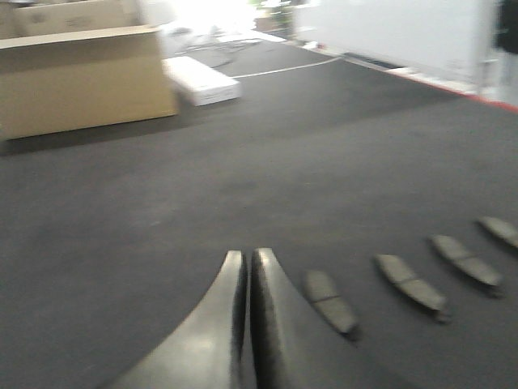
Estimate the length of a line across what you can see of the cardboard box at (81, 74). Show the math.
True size ≈ 24.5 cm
Endpoints: (75, 32), (89, 126)
Size in pixels = √((89 - 75)² + (126 - 32)²) = 95 px
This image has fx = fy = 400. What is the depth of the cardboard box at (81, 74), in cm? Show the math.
Depth = focal length · true size / size in pixels = 400 · 24.5 / 95 = 103.2 cm
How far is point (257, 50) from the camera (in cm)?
196.4
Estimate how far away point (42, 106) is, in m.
1.05
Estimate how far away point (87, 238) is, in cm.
62.8
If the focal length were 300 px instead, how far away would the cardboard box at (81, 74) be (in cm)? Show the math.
Depth = focal length · true size / size in pixels = 300 · 24.5 / 95 = 77.4 cm
